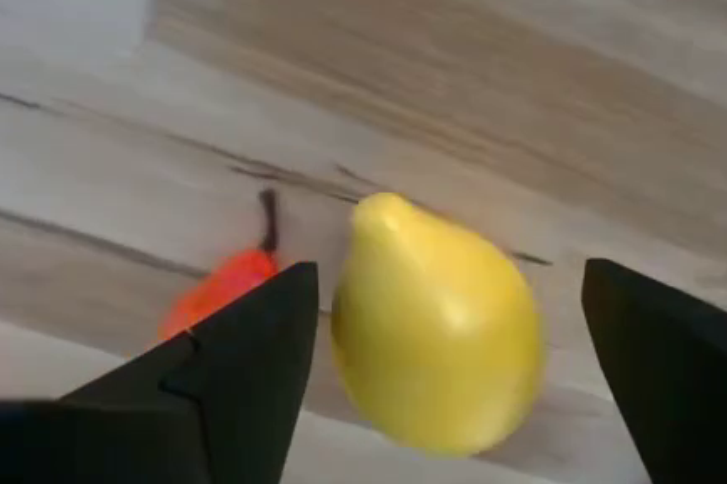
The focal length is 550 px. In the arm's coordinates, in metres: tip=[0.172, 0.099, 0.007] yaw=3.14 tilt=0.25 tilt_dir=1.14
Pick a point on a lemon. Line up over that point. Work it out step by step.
Lemon: at (438, 327)
Where the gripper would land: (461, 277)
Error right in the image ~ -0.004 m
Error up in the image ~ -0.005 m
Image right, in the arm's axes = (cos(yaw), sin(yaw)) = (cos(3.14), sin(3.14)) = (-1.000, 0.002)
Image up, in the arm's axes = (-sin(yaw), cos(yaw)) = (-0.002, -1.000)
Move = error right * image right + error up * image up = -0.004 * (-1.000, 0.002) + (-0.005) * (-0.002, -1.000) = (0.004, 0.005) m
Goal = tip + move = (0.172, 0.099) + (0.004, 0.005) = (0.176, 0.104) m
Length of the move = sqrt(0.004**2 + 0.005**2) = 0.006 m
Lined up to begin with (within 0.02 m)? 0.006 < 0.02, so yes
